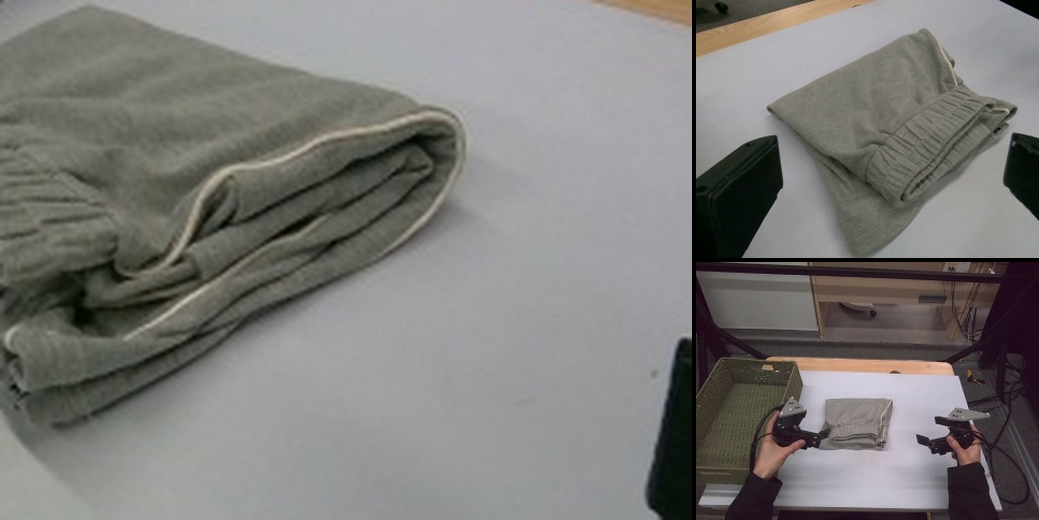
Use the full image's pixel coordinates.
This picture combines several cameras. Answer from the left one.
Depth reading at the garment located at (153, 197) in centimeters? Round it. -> around 26cm
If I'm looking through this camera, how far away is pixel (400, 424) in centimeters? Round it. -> around 22cm
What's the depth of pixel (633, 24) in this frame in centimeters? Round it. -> around 37cm
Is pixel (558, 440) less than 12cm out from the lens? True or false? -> false
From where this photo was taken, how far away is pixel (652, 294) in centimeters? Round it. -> around 26cm
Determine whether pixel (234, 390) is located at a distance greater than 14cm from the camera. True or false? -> true
